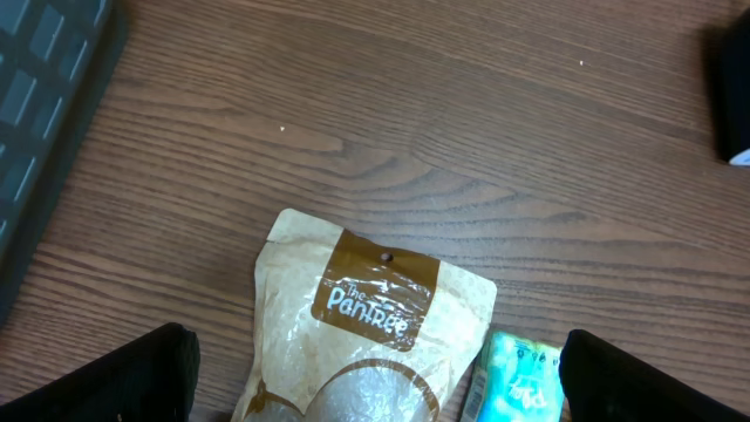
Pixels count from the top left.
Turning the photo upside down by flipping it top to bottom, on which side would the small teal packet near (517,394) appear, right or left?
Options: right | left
right

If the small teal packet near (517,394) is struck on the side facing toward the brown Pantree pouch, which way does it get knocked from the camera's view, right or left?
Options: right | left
right

